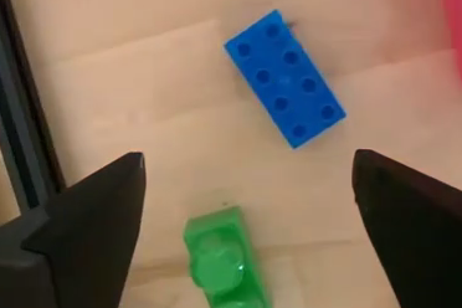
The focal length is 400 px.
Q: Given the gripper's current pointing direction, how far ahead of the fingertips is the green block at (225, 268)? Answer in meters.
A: Roughly 0.060 meters.
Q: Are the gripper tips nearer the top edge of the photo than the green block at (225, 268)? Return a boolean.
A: True.
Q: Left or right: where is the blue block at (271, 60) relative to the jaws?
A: Right.
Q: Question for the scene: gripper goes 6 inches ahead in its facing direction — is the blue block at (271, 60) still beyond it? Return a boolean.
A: false
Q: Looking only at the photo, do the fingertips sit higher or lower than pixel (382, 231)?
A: Higher.
